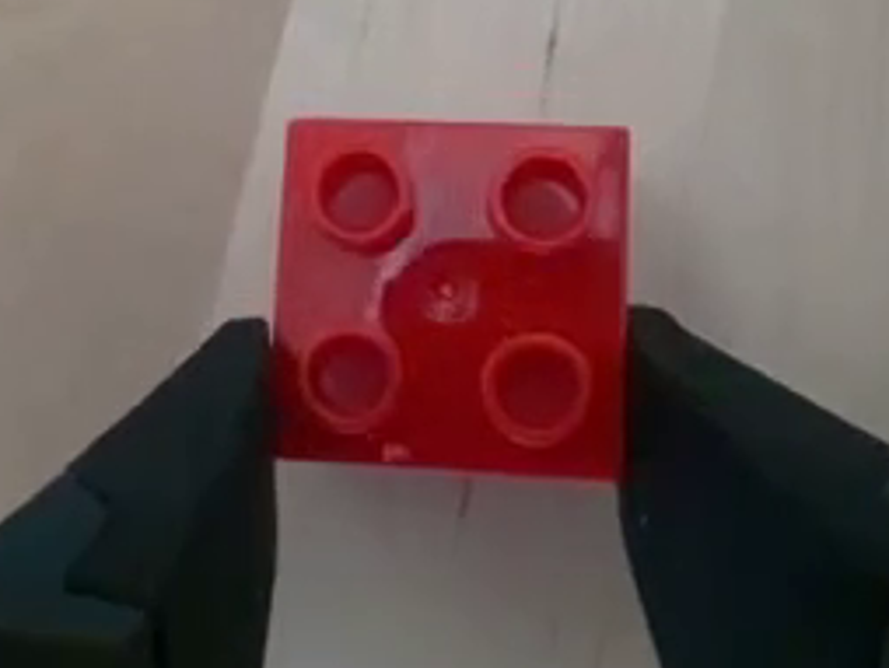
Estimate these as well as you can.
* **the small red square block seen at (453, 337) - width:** 3.2 cm.
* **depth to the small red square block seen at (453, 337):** 10.2 cm.
